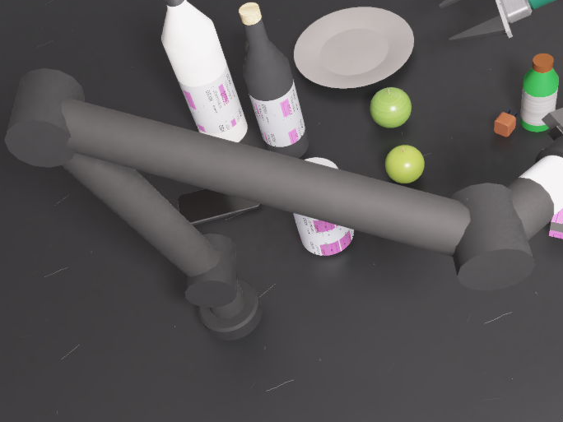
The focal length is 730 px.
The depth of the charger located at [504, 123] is 120.3 centimeters.
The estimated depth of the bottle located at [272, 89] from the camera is 115.2 centimeters.
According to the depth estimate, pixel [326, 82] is 136.6 centimeters from the camera.
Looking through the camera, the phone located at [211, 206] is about 125.0 centimeters away.
